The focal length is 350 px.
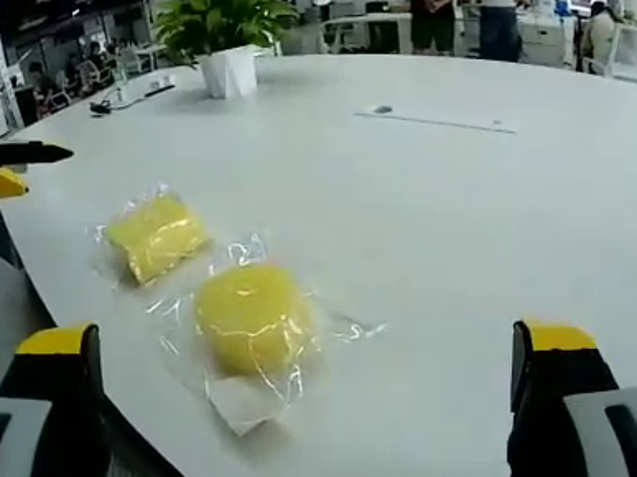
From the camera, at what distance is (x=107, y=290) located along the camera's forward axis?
0.967 ft

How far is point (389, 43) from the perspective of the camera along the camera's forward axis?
362.1cm

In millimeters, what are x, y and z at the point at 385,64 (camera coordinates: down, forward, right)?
(-530, 962, 215)

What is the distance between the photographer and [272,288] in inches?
9.00

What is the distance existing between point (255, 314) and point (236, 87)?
2.513ft

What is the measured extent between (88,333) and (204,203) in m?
0.339

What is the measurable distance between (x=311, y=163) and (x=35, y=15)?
6.557 meters

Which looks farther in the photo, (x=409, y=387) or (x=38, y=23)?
(x=38, y=23)

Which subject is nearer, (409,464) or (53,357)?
(53,357)

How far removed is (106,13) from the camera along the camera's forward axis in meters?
4.293

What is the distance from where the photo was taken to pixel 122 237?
301 mm

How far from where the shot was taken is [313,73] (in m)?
0.960

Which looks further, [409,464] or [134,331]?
[134,331]

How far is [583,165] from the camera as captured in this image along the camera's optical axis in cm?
36.8

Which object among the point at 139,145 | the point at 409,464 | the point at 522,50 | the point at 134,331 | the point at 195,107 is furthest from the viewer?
the point at 522,50

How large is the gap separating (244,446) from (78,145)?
86.6 cm

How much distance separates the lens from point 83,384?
70 millimetres

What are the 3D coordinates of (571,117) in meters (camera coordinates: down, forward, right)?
(-0.203, 0.502, 0.489)

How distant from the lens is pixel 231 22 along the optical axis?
27.55 inches

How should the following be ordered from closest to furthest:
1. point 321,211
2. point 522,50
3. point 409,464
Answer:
point 409,464 → point 321,211 → point 522,50

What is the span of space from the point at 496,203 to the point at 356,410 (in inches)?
10.27

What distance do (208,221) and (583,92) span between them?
2.865 ft

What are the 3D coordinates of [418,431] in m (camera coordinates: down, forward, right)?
(0.116, 0.175, 0.058)
